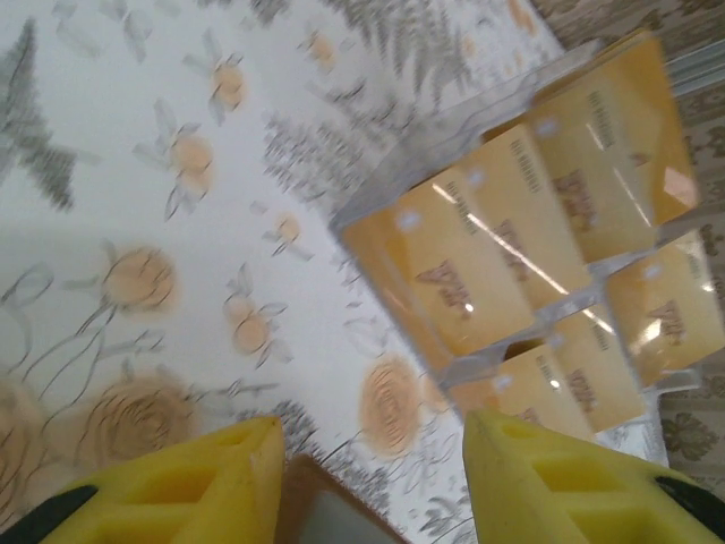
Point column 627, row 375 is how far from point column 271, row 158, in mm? 210
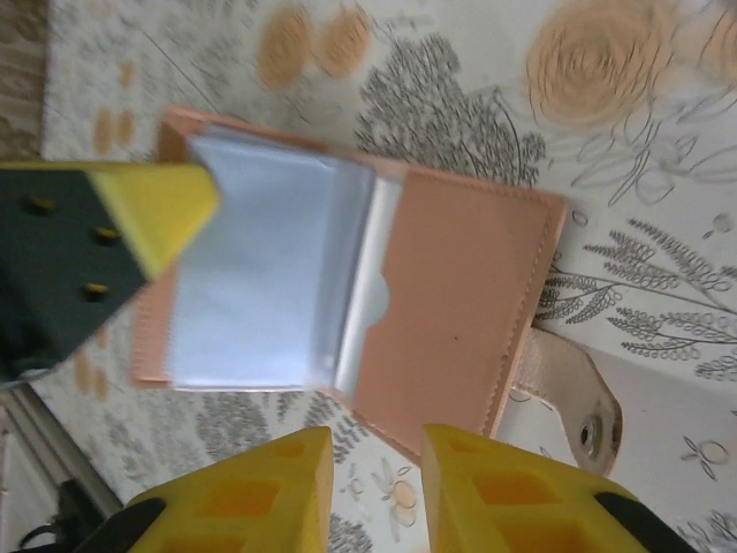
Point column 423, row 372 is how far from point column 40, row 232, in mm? 126
